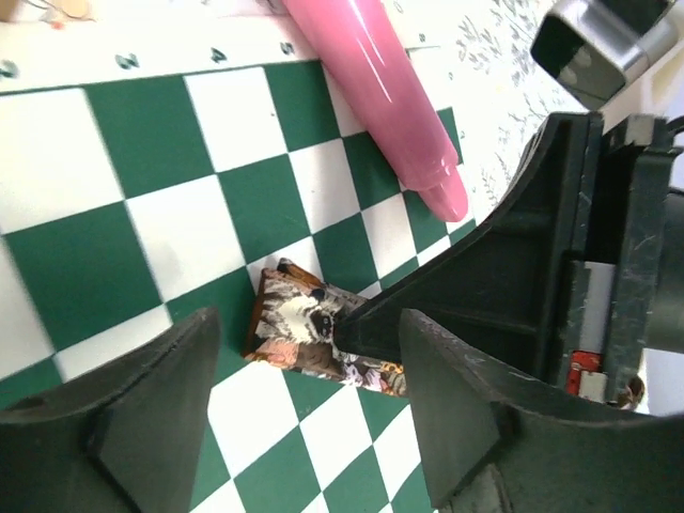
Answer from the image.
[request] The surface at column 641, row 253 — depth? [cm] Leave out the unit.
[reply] 14.5
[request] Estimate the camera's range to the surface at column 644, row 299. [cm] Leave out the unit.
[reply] 14.5
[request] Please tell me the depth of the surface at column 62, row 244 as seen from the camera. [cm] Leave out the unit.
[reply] 13.2
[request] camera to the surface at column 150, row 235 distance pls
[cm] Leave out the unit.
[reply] 15.2
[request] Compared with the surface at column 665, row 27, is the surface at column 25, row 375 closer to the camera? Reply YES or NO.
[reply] YES.
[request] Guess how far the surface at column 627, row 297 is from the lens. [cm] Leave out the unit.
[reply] 14.6
